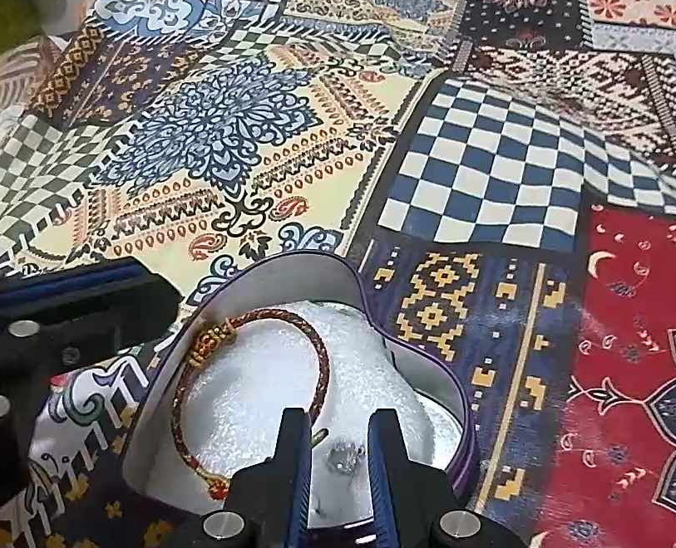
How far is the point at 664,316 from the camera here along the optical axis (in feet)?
0.534

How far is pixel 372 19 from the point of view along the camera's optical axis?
1.444 ft

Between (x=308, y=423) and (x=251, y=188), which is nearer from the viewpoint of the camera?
(x=308, y=423)

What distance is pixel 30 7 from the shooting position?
52.92 inches

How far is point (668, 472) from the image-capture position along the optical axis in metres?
0.127

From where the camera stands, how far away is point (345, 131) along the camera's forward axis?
25.2cm

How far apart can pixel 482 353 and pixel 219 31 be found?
0.433 m

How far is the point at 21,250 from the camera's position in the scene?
236 mm

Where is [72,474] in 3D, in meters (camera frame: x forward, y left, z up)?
(0.165, 0.100, -0.075)

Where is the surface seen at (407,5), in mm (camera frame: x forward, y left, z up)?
(528, -79, 309)

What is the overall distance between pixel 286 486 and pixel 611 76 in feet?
1.524

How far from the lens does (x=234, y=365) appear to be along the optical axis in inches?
6.61

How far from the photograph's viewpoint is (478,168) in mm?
231

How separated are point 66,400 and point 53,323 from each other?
9.4cm

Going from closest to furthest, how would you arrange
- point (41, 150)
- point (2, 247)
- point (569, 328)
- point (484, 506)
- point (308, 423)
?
point (308, 423)
point (484, 506)
point (569, 328)
point (2, 247)
point (41, 150)

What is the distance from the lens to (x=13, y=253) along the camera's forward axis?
23.4 centimetres

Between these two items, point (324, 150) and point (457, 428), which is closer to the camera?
point (457, 428)

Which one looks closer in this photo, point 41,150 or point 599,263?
point 599,263

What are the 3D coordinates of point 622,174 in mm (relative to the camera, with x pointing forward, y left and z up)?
(237, -149, 54)

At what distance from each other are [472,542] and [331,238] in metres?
0.160

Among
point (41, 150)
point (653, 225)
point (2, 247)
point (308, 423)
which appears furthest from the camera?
point (41, 150)

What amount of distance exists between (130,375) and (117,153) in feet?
0.524

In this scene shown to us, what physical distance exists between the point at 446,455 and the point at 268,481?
0.056 meters
